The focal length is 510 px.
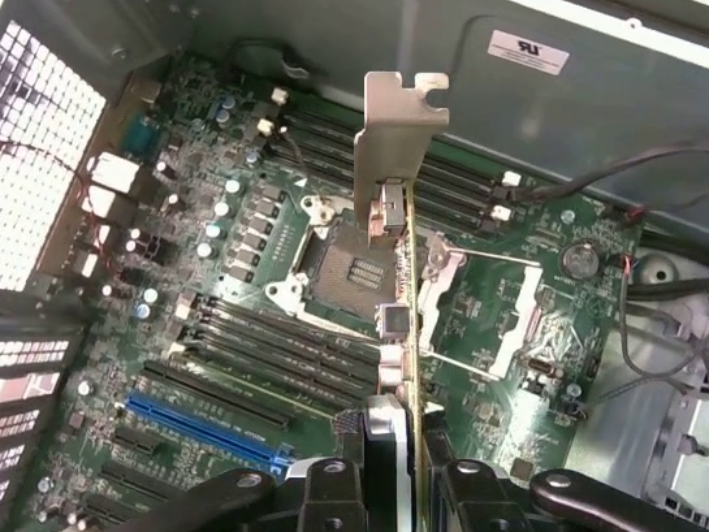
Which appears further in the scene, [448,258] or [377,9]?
[448,258]

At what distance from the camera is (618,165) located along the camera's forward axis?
0.749 ft

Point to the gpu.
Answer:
(400, 152)

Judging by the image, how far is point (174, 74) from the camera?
1.058 ft

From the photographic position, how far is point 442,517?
103 millimetres

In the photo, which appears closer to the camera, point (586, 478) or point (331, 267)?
point (586, 478)

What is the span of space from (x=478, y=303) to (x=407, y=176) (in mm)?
163

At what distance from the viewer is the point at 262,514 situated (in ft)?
0.314

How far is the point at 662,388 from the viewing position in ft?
0.984

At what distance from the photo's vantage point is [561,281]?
0.296m

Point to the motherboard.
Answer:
(249, 310)

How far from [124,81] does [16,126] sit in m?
0.074

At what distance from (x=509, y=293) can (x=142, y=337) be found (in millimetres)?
216

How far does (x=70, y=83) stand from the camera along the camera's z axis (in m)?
0.253

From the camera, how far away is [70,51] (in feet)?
0.796

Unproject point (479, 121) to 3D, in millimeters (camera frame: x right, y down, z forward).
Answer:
(67, -77, 272)

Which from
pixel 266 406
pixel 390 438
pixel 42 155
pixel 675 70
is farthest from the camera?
pixel 266 406

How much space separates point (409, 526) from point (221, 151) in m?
0.250

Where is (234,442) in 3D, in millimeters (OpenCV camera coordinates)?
(-67, 99, 285)
